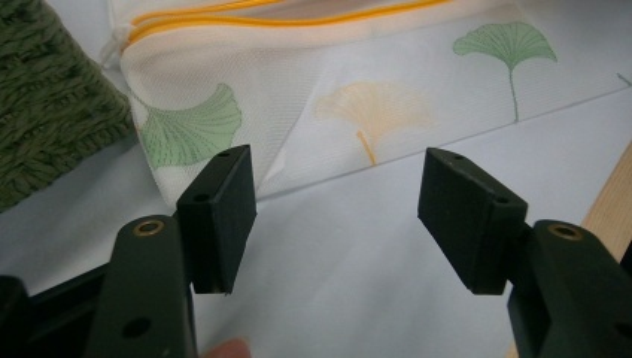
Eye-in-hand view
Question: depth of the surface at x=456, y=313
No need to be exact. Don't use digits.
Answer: twelve centimetres

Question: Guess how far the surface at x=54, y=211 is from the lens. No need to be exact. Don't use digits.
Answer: twelve centimetres

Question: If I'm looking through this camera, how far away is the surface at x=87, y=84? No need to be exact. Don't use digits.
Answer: ten centimetres

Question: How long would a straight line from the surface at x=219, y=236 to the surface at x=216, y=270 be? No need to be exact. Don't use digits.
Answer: one centimetre

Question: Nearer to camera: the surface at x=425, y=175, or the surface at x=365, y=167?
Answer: the surface at x=425, y=175

